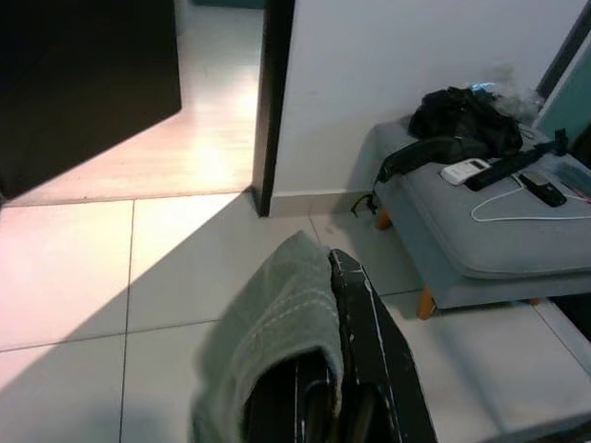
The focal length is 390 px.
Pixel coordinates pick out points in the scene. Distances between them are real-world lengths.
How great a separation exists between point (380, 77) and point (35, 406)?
3.494ft

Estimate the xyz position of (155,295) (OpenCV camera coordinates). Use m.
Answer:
(-0.352, 0.187, 0.987)

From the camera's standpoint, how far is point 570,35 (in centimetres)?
103.1

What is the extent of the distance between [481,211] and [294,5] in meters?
0.612

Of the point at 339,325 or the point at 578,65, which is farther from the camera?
the point at 578,65

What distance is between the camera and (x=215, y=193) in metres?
1.293

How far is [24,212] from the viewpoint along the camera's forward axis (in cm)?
109.4

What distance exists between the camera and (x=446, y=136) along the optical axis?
3.206 ft

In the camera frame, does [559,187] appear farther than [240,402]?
Yes

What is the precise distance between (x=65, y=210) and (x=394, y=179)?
3.069 ft

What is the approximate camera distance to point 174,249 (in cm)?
110.2

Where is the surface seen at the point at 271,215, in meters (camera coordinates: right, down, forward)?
(-0.079, -0.018, 1.254)

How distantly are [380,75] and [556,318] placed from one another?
83.7 cm

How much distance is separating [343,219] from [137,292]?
2.120 ft

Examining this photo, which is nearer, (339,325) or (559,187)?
(339,325)

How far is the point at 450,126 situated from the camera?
3.228ft

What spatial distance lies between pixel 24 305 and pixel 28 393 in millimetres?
211

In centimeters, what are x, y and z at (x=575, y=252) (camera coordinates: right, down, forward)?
(59.2, 6.6, 82.7)

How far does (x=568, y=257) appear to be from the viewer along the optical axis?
0.822m

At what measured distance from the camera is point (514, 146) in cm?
98.3

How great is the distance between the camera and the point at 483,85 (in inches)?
39.27
